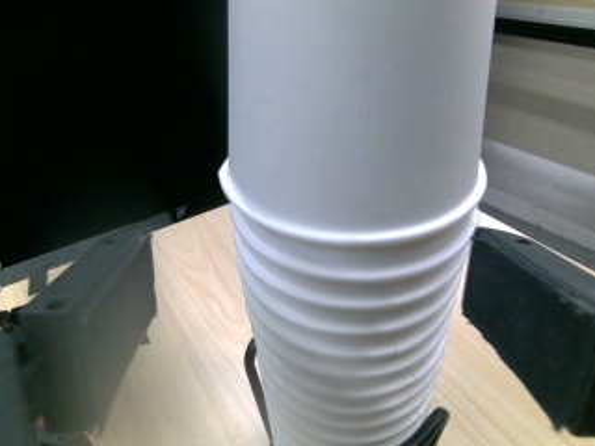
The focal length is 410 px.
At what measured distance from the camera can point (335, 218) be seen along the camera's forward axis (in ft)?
0.372

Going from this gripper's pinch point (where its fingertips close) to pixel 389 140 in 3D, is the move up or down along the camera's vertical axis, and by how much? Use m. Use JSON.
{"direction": "up", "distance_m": 0.027}

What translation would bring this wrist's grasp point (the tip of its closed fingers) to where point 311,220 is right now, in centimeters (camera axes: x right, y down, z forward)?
(0.2, -0.7, 0.2)

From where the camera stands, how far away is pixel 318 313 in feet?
0.427

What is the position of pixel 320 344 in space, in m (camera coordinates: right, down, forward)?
(0.008, 0.042, 0.139)

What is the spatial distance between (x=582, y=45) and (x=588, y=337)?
3.537 feet

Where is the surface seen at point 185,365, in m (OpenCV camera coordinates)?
(-0.104, 0.132, 0.368)

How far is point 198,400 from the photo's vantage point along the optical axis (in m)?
0.340

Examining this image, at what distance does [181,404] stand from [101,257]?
302 mm

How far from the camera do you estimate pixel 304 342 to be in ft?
0.463

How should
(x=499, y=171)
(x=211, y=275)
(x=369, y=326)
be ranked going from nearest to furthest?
(x=369, y=326) → (x=211, y=275) → (x=499, y=171)

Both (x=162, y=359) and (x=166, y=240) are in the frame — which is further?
(x=166, y=240)

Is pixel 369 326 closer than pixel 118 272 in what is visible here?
No

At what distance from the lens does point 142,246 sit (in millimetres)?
89

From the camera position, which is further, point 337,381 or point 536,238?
point 536,238

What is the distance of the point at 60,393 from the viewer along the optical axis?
6.5cm

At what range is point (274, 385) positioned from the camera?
174 millimetres

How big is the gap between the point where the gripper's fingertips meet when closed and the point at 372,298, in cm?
2.9

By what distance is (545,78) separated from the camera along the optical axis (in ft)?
4.360

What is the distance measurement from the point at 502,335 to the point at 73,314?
8.5 centimetres

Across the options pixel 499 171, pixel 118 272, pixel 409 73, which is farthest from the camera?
pixel 499 171

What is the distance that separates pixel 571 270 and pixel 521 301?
0.035 ft

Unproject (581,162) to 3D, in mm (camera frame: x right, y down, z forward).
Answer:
(891, -191, 1324)

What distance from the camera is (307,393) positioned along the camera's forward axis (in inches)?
6.31

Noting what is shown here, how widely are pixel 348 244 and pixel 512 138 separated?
62.16 inches

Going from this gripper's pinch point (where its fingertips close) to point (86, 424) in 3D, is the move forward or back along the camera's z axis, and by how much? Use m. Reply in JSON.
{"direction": "back", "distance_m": 0.045}

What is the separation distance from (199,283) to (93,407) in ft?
1.289
